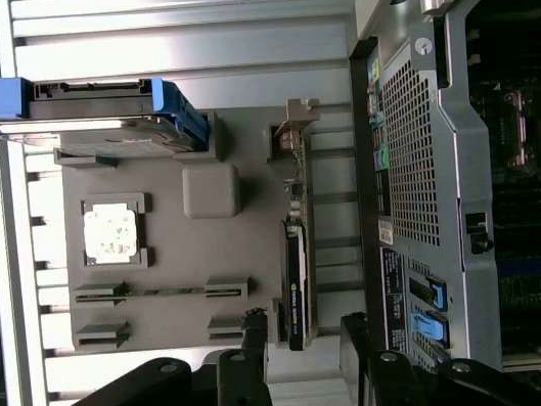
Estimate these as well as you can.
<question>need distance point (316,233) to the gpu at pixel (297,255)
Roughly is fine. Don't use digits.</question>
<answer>eighty-four millimetres</answer>
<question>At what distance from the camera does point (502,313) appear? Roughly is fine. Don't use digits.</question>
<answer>three hundred thirty-eight millimetres</answer>
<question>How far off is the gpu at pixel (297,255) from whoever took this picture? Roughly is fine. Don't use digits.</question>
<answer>two hundred seventy-eight millimetres</answer>
